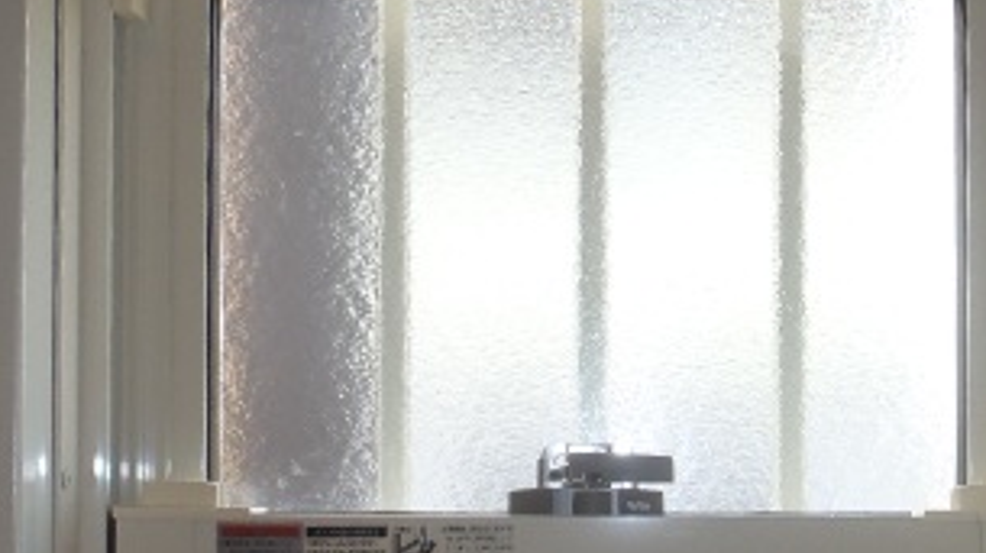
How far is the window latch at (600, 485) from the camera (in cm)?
96.6
